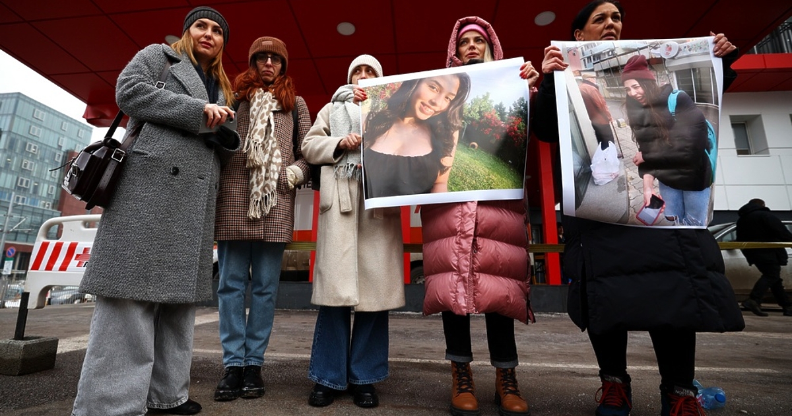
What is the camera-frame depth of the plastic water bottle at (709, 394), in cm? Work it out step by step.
Edge pixels: (696, 395), (725, 395)
True size parallel to the image plane ≈ 12.7 cm
Size in pixels = 725 − 696 = 29 px
Focal length ≈ 380 px
Depth = focal length × true size / size in pixels = 380 × 12.7 / 29 = 166.4 cm
